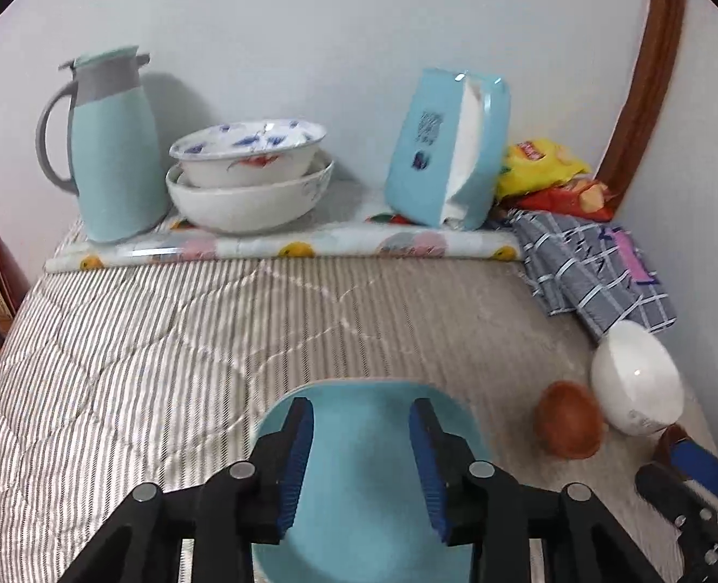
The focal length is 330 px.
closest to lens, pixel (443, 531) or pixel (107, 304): Pixel (443, 531)
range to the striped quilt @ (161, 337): 258 mm
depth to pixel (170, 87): 339 mm
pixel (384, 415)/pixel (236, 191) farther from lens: Pixel (236, 191)
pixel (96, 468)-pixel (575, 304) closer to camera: Pixel (96, 468)
